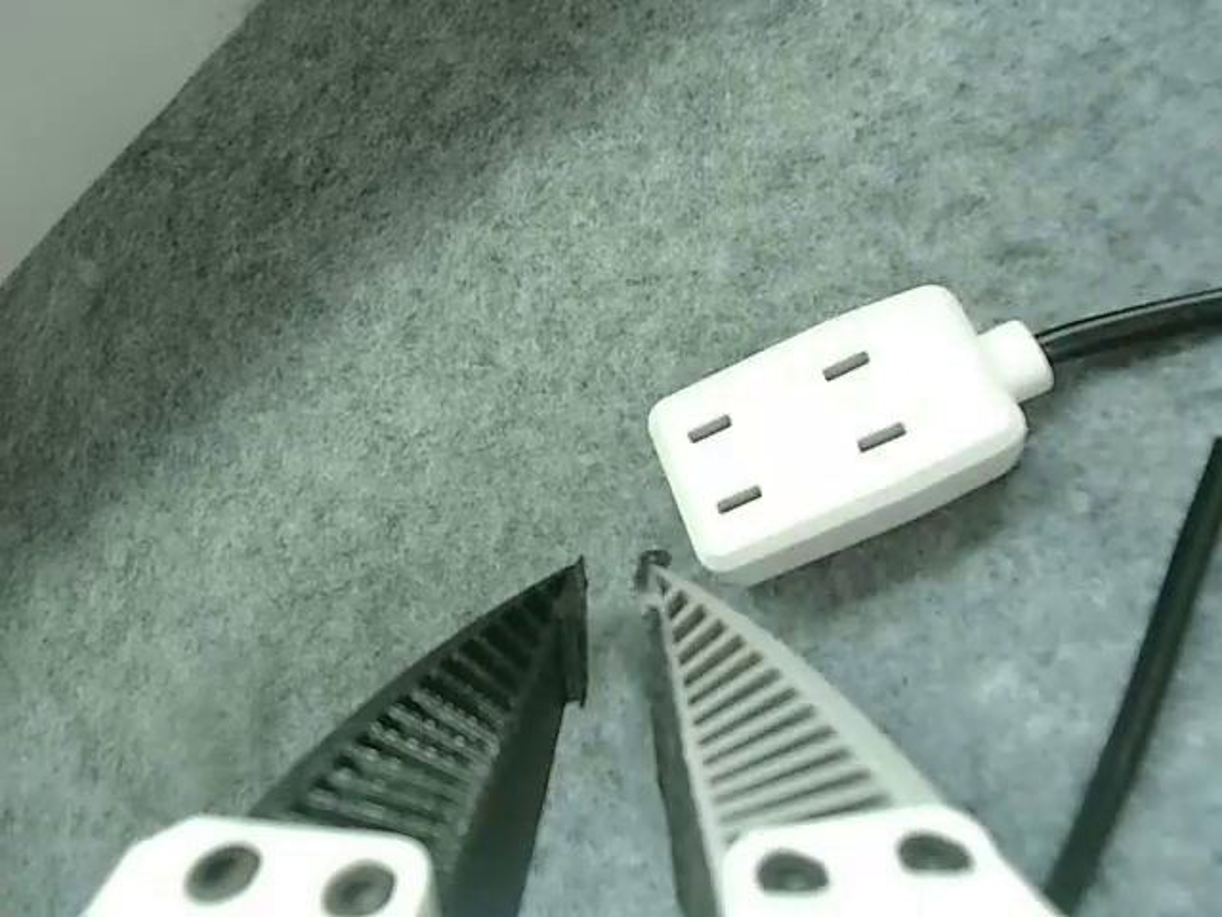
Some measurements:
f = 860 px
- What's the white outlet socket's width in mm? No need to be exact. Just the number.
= 32
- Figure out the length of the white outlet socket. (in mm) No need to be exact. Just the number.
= 55
